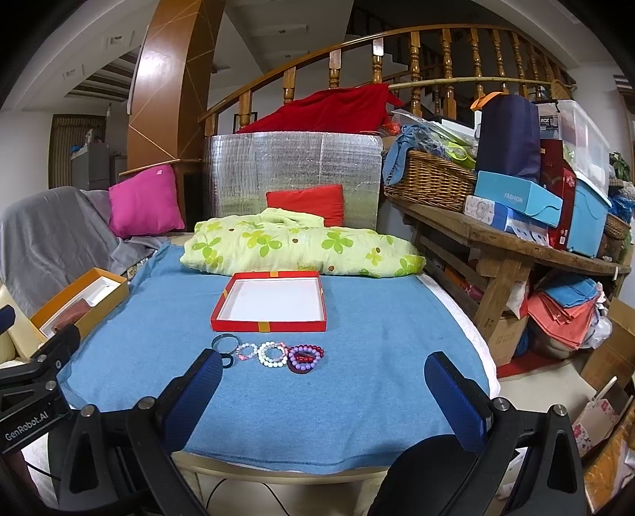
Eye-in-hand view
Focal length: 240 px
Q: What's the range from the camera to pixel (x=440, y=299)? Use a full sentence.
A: The depth of pixel (x=440, y=299) is 69.8 cm.
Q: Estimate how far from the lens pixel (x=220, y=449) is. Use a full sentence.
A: The distance between the lens and pixel (x=220, y=449) is 31.8 cm.
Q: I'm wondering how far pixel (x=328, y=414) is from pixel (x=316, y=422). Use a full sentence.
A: Measured point to point, pixel (x=316, y=422) and pixel (x=328, y=414) are 2.4 cm apart.
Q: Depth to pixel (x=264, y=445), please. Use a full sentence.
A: Pixel (x=264, y=445) lies at roughly 33.3 cm from the camera.
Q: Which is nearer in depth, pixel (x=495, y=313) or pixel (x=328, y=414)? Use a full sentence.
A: Looking at pixel (x=495, y=313) and pixel (x=328, y=414), the camera sits closer to pixel (x=328, y=414).
